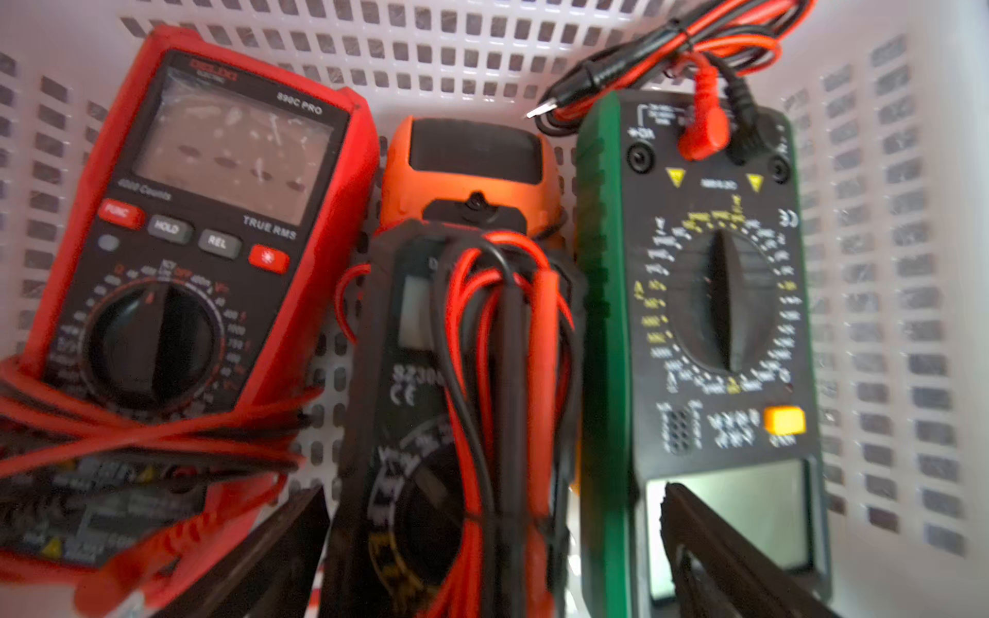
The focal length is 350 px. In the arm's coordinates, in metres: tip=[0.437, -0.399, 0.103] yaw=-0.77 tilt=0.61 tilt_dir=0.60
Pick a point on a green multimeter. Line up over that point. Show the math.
Green multimeter: pixel (711, 321)
Going straight down, the gripper lands at: (491, 503)
Offset right in the picture: about 0.073 m
Offset up in the picture: about 0.048 m
Picture right, in the arm's axes = (cos(yaw), sin(yaw)) = (cos(-0.77), sin(-0.77)) = (0.718, -0.696)
Picture up, in the arm's axes = (-sin(yaw), cos(yaw)) = (0.696, 0.718)
Move = offset right * picture right + offset up * picture up = 0.073 * (0.718, -0.696) + 0.048 * (0.696, 0.718) = (0.086, -0.016) m
Goal = tip + move = (0.437, -0.399) + (0.086, -0.016) = (0.523, -0.415) m
Distance to move = sqrt(0.086^2 + (-0.016)^2) = 0.087 m
Lined up already (within 0.02 m)? 0.087 >= 0.02, so no
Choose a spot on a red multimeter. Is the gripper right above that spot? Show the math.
Red multimeter: pixel (182, 240)
Going straight down, the gripper lands at: (491, 503)
Offset right in the picture: about -0.099 m
Offset up in the picture: about 0.073 m
Picture right, in the arm's axes = (cos(yaw), sin(yaw)) = (cos(-0.77), sin(-0.77)) = (0.718, -0.696)
Picture up, in the arm's axes = (-sin(yaw), cos(yaw)) = (0.696, 0.718)
Move = offset right * picture right + offset up * picture up = -0.099 * (0.718, -0.696) + 0.073 * (0.696, 0.718) = (-0.020, 0.121) m
Goal = tip + move = (0.437, -0.399) + (-0.020, 0.121) = (0.417, -0.278) m
Distance to move = sqrt((-0.020)^2 + 0.121^2) = 0.123 m
Lined up (within 0.02 m)? 0.123 >= 0.02, so no
